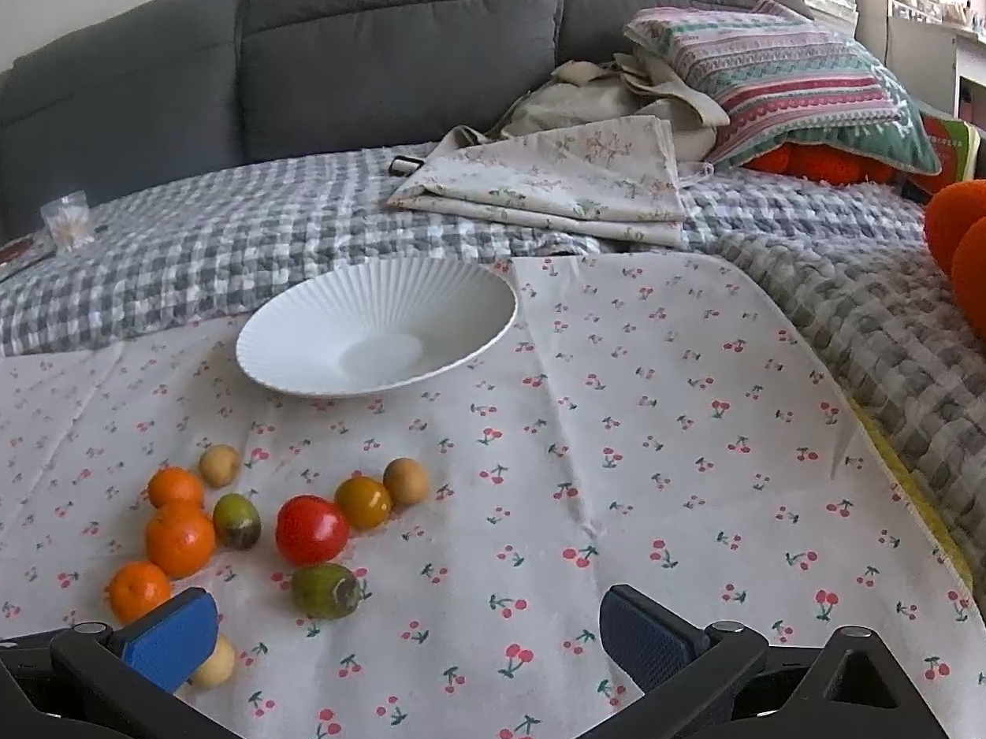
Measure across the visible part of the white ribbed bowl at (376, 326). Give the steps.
Physical span ~ 21.5 cm
Opposite edges: (236, 358), (514, 295)
Span in the image = sqrt((514 - 236)**2 + (358 - 295)**2) = 285 px
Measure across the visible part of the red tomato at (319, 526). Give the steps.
Physical span ~ 3.9 cm
Opposite edges: (275, 535), (346, 522)
Span in the image = sqrt((346 - 275)**2 + (535 - 522)**2) = 72 px
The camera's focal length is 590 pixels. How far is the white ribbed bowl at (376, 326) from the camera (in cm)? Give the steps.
Distance from the camera = focal length * physical span / span in the image = 590 * 21.5 / 285 = 44.5 cm
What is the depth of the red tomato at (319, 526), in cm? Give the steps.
Distance from the camera = focal length * physical span / span in the image = 590 * 3.9 / 72 = 32.0 cm
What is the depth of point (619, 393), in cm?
38.5
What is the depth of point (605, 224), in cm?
53.0
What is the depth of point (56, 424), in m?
0.48
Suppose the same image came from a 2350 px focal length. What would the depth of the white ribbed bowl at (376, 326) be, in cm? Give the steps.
Distance from the camera = focal length * physical span / span in the image = 2350 * 21.5 / 285 = 177.3 cm
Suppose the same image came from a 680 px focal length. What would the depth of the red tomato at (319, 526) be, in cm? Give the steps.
Distance from the camera = focal length * physical span / span in the image = 680 * 3.9 / 72 = 36.8 cm
